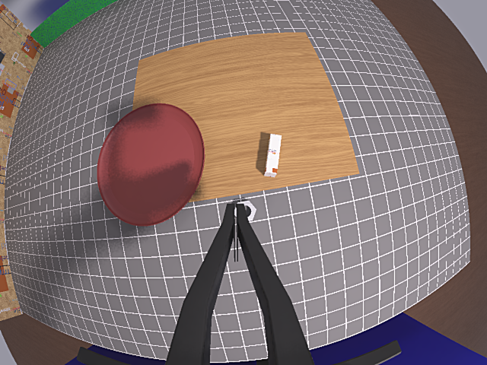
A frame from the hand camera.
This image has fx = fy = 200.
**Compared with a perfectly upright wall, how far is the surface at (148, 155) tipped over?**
90 deg

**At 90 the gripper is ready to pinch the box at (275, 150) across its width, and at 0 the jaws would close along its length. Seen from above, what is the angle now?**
80 deg

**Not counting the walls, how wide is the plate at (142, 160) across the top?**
19.0 centimeters

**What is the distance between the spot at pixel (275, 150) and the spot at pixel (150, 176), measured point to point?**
18.2 centimeters

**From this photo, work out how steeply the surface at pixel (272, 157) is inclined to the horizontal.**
0 deg

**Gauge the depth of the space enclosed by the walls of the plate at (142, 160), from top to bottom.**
1.1 centimeters

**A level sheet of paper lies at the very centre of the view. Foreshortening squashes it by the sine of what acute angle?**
81 deg

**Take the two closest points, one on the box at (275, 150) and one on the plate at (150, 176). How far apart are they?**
8.1 centimeters

